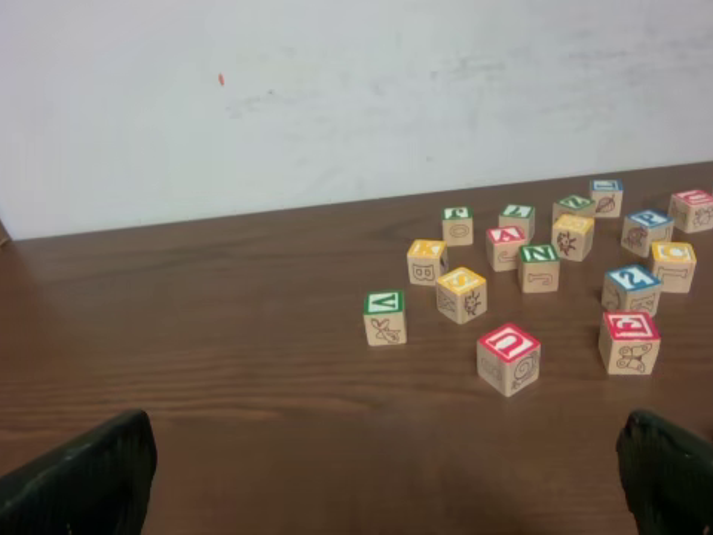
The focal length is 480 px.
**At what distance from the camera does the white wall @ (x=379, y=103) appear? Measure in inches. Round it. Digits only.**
22

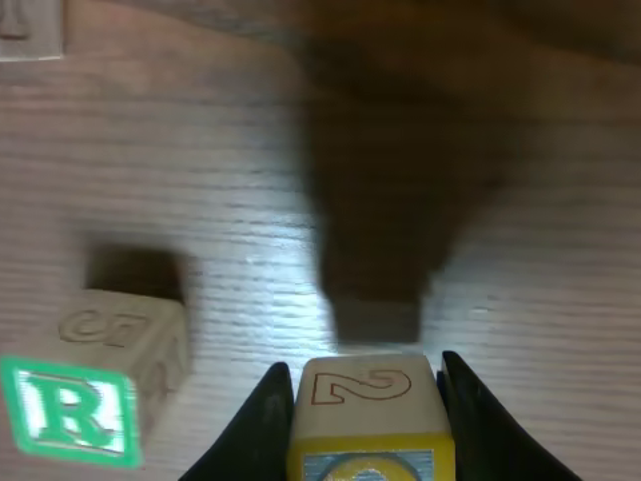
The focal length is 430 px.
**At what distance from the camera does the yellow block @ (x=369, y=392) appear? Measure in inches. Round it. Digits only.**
3

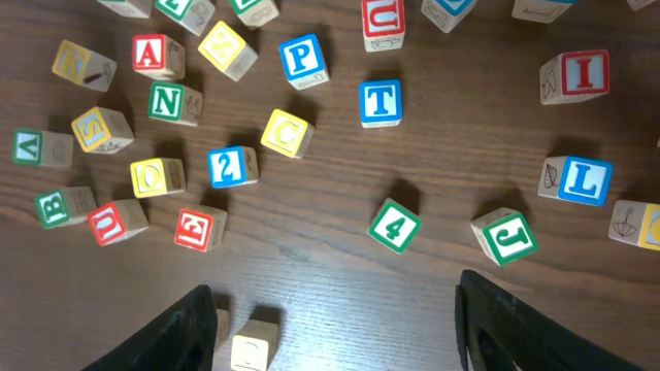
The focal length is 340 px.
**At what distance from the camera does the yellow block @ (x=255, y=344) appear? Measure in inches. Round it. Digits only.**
10

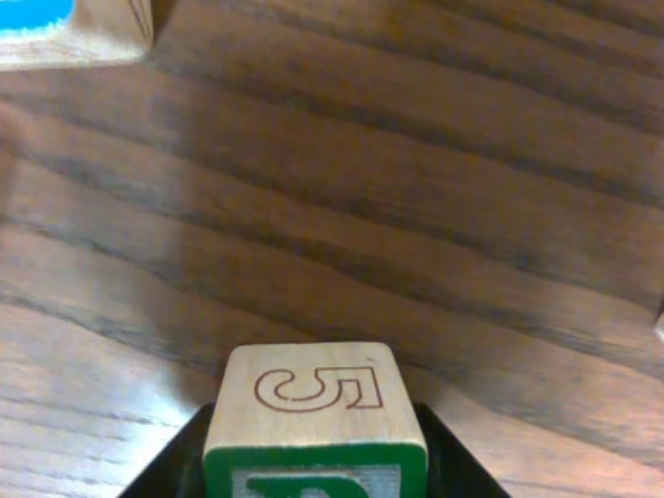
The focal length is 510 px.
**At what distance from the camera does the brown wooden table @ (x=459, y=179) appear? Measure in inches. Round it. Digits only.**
3

